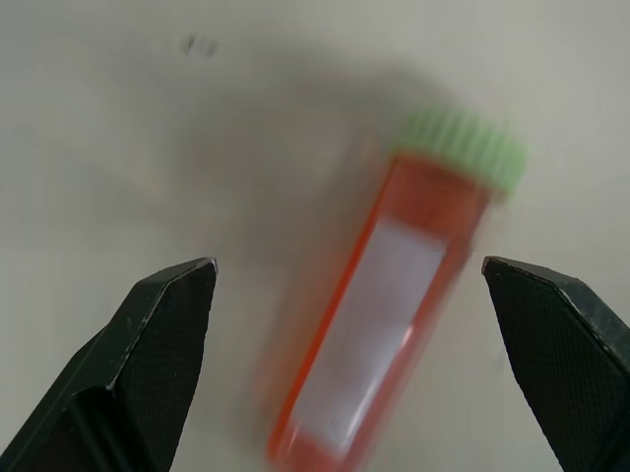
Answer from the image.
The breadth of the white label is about 0.02 m.
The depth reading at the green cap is 0.11 m.
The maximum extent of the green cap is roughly 0.04 m.
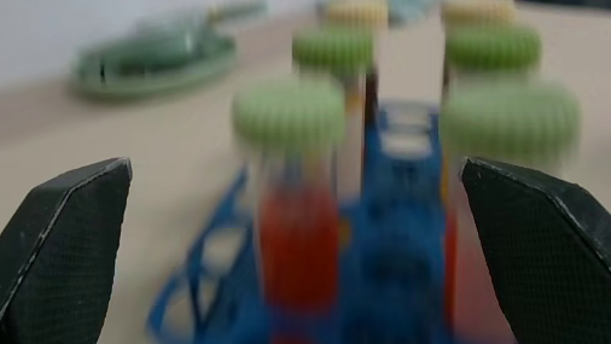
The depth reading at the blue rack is 0.15 m.
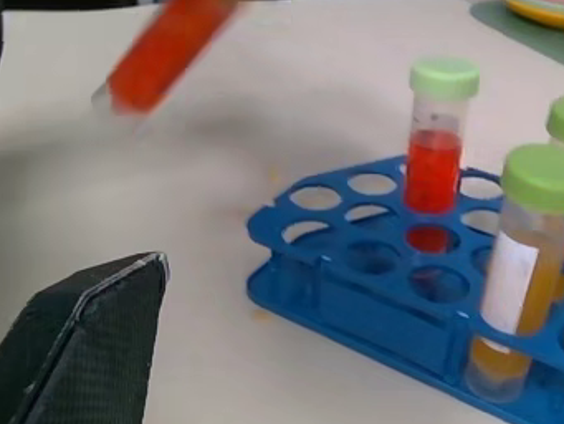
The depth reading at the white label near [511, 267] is 0.25 m.
